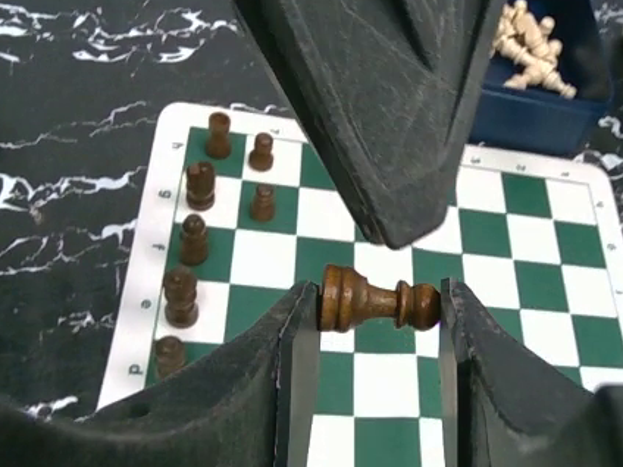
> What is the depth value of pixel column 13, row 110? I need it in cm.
I'd say 42.3cm.
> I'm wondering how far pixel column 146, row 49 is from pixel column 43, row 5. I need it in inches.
I'd say 3.0in.
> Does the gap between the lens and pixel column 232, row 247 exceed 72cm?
No
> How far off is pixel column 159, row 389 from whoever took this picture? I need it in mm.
It's 90mm away.
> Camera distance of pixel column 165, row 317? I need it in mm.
Maybe 368mm.
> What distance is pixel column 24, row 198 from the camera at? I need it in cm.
39.4cm.
